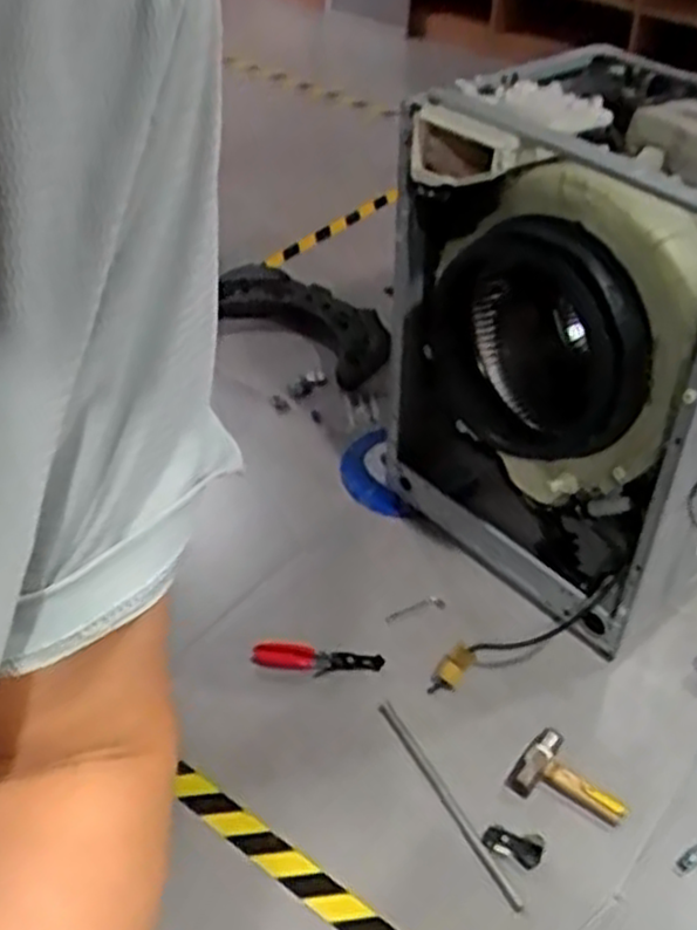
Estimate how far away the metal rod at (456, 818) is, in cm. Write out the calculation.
Opposite edges: (381, 703), (522, 912)
Real span ≈ 39.2 cm
Span in the image = √((522 − 381)² + (912 − 703)²) = 252 px
Focal length ≈ 900 px
Depth = focal length × real span / span in the image = 900 × 39.2 / 252 = 140.0 cm
